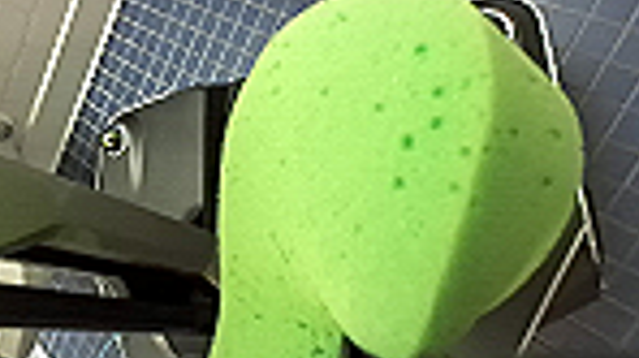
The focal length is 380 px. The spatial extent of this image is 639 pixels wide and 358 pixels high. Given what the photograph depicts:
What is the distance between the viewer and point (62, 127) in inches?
42.21

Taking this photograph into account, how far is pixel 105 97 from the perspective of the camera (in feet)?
3.383

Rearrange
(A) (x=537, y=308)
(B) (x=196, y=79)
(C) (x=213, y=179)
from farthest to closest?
(B) (x=196, y=79) → (C) (x=213, y=179) → (A) (x=537, y=308)

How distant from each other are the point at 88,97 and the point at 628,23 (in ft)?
4.027

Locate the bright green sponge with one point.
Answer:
[412,187]

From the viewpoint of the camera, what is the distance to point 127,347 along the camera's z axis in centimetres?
53.1

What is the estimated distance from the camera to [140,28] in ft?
3.242

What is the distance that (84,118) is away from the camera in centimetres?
106.6

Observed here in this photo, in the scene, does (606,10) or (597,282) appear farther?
(606,10)

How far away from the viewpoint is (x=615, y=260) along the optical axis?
0.571 metres

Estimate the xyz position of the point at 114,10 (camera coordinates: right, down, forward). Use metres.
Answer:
(-0.576, -0.474, 1.034)

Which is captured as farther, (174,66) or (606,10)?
(174,66)

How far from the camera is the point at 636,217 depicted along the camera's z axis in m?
0.562

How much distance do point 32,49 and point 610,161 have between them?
1.249 m

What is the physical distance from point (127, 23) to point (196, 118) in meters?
0.673

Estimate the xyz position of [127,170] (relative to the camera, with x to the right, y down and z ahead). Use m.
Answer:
(-0.298, -0.013, 0.576)

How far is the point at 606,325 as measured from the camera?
57.1 centimetres

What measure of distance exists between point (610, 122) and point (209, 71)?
2.575 ft
